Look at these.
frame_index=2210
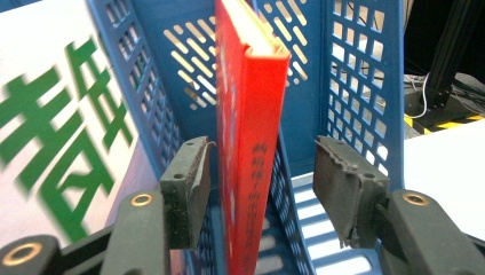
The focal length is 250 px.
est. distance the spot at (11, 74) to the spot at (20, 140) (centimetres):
2.0
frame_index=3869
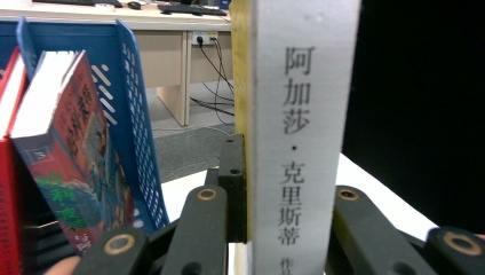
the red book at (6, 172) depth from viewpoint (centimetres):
13.9
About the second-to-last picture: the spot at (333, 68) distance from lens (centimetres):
24.8
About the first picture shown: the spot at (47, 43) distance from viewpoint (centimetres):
9.1
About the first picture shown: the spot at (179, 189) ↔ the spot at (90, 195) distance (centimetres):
4.8
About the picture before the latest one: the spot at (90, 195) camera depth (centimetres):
9.5
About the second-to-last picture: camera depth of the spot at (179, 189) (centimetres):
7.0
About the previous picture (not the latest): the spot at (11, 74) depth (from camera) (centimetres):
7.4
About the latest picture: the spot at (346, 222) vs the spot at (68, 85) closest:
spot at (346, 222)
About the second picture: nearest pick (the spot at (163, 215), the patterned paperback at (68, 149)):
patterned paperback at (68, 149)
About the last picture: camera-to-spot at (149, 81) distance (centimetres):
151.8
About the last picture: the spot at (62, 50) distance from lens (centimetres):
26.8
